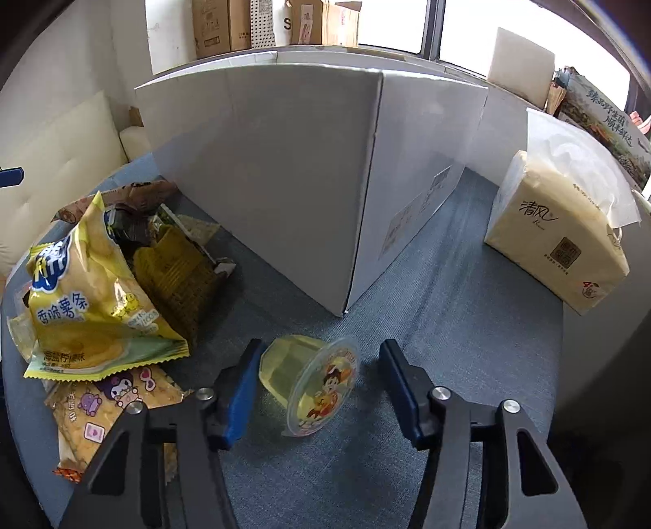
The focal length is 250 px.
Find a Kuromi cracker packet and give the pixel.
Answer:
(105,411)

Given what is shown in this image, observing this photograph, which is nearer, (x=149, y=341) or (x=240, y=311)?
(x=149, y=341)

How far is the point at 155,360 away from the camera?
0.101m

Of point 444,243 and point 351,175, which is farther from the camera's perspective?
point 444,243

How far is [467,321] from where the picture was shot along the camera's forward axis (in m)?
0.139

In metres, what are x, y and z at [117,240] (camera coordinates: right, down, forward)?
(-0.135, -0.027, 0.125)

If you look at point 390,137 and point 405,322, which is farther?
point 405,322

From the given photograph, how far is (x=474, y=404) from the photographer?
0.229ft

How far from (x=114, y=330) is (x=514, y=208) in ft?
0.861

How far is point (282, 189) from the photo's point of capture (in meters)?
0.098

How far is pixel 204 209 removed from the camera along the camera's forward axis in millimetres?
188

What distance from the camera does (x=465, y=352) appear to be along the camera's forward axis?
0.127 metres

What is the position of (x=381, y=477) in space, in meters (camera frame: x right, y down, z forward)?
(0.029, 0.093, 0.089)

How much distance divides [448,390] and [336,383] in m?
0.046

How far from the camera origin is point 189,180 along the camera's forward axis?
0.561ft

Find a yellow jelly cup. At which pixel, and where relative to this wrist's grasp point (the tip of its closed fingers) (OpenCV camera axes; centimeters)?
[313,382], offset (-0.4, 0.2, -3.9)

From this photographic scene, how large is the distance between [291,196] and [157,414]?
3.84 inches

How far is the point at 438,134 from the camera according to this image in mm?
94

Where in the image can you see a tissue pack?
(565, 244)

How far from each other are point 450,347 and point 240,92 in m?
0.165
